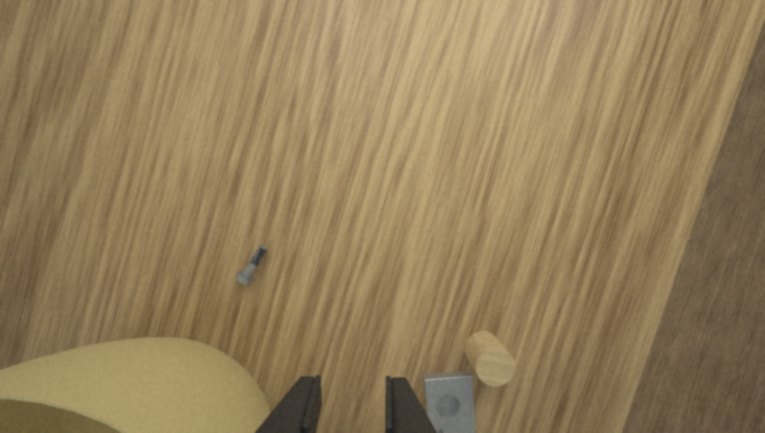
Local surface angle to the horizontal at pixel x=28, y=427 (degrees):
73
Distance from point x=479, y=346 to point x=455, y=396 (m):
0.054
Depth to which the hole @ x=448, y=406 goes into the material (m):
0.008
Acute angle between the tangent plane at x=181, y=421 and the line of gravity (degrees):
4
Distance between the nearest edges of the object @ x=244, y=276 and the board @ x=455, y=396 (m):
0.166
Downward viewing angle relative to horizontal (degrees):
87
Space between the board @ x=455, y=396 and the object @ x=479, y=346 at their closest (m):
0.008
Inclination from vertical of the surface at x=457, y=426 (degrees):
90
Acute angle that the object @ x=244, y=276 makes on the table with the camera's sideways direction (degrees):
58
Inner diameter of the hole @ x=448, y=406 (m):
0.020
